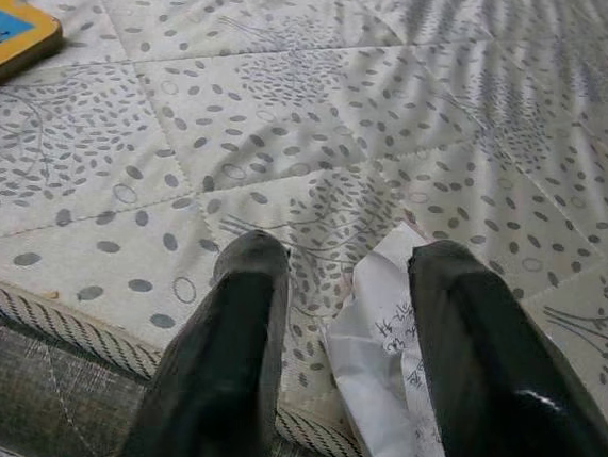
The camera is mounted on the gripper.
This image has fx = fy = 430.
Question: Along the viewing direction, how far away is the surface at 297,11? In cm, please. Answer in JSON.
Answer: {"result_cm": 32.0}

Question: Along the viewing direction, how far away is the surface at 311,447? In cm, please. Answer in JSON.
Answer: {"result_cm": 14.7}

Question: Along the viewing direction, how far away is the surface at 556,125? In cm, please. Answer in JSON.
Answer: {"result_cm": 31.5}

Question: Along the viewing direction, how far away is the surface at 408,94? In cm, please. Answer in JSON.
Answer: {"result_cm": 28.9}

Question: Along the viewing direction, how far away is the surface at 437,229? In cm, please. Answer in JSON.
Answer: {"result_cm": 22.1}

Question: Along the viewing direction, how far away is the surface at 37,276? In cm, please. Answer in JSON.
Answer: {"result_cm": 16.1}

